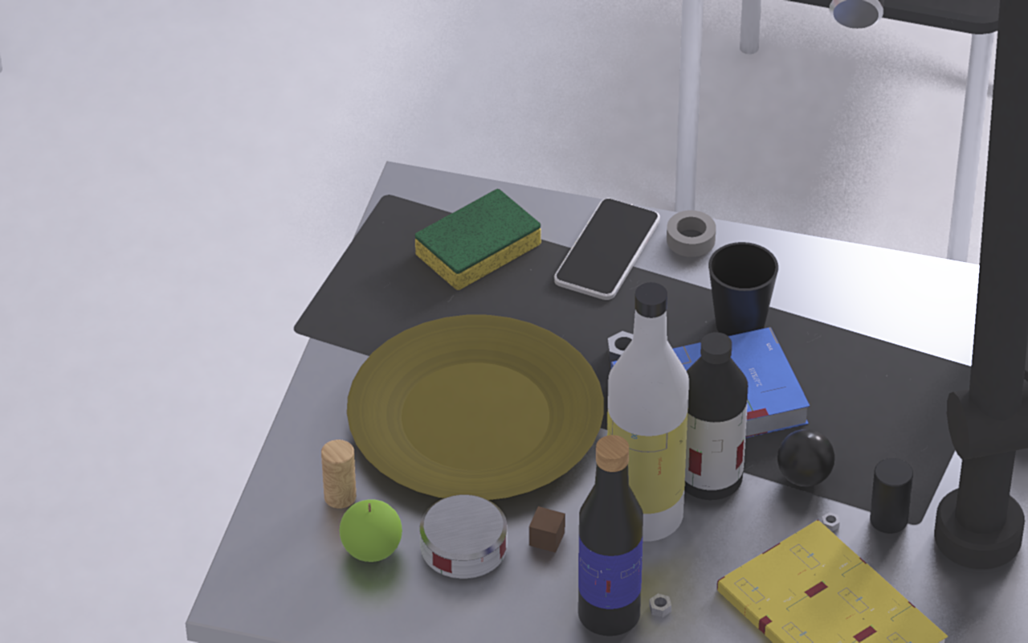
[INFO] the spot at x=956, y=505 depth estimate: 3.32 metres.
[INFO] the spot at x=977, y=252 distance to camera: 4.71 metres.
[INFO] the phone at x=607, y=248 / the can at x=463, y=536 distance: 0.45 metres.
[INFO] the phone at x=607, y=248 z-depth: 3.64 metres.
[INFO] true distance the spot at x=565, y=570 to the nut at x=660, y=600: 0.10 metres.
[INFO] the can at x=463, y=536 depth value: 3.32 metres.
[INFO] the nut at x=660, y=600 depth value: 3.30 metres.
